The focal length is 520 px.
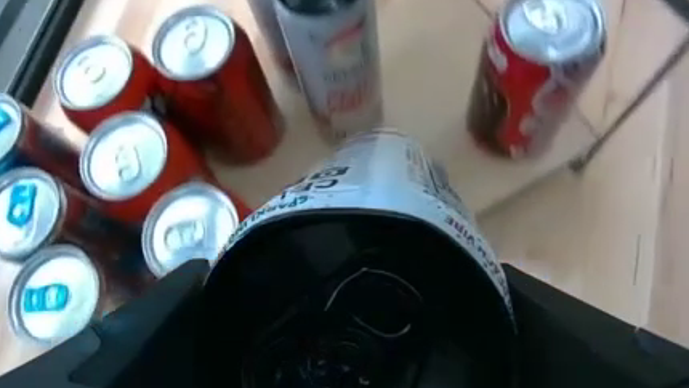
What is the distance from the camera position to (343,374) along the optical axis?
0.09 m

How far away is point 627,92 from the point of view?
456 mm

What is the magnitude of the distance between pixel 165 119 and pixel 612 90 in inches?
14.45

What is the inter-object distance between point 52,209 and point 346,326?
0.24 m

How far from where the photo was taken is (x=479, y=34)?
0.44 m

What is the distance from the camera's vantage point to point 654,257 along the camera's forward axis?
0.41m

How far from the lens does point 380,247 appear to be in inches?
3.33

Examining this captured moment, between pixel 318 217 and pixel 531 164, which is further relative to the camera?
pixel 531 164

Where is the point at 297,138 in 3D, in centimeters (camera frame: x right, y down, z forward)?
(-3.9, -4.5, 42.0)

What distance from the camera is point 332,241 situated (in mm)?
85

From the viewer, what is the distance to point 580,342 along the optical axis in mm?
75

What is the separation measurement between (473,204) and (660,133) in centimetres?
18.0

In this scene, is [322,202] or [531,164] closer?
[322,202]

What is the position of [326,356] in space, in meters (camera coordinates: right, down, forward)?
(-0.003, 0.028, 0.089)

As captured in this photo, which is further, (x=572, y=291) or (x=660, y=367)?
(x=572, y=291)

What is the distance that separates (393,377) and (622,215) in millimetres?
391

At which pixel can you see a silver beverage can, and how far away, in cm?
[359, 303], 8.7 cm

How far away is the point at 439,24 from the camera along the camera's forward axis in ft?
1.47
